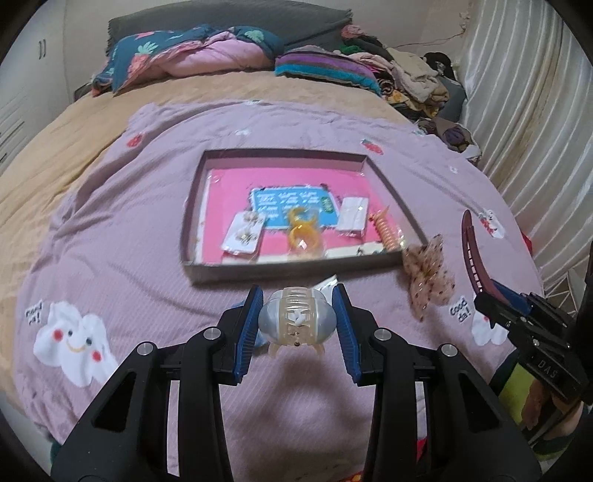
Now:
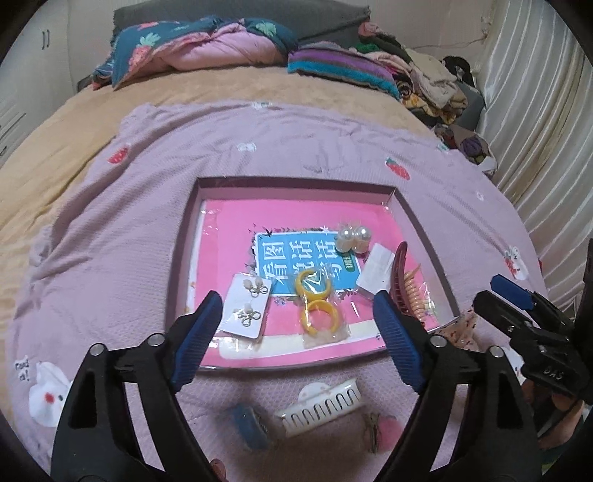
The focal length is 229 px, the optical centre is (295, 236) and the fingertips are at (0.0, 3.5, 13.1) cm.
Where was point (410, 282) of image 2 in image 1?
[383, 223]
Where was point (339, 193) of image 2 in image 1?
[319, 161]
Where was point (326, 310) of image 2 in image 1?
[310, 236]
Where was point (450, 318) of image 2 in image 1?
[419, 245]
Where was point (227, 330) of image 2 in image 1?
[229, 247]
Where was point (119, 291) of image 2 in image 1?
[138, 234]
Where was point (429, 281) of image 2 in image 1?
[400, 223]
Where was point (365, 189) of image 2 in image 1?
[342, 158]
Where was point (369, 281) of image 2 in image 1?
[345, 222]
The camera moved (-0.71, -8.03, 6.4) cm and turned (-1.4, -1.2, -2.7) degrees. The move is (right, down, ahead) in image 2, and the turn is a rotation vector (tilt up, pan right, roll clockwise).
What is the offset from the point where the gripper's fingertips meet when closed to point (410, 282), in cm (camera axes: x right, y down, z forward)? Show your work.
In image 1: (383, 223)
Lens distortion: too large to triangulate
Estimated depth: about 24.7 cm
Right of the camera: about 13.8 cm
Down from the camera: about 5.5 cm
From the fingertips = (right, down, depth) - fingertips = (13.8, 5.5, 24.7) - (0.0, 3.5, 13.1) = (13.8, 2.0, 11.6) cm
Between the fingers? no
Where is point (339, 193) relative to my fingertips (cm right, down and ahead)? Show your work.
In image 1: (319, 161)
Lens distortion: too large to triangulate
Estimated depth: about 32.9 cm
Right of the camera: about 6.5 cm
Down from the camera: about -6.3 cm
From the fingertips = (right, down, depth) - fingertips = (6.5, -6.3, 32.9) - (0.0, 3.5, 13.1) = (6.5, -9.8, 19.8) cm
Between the fingers? no
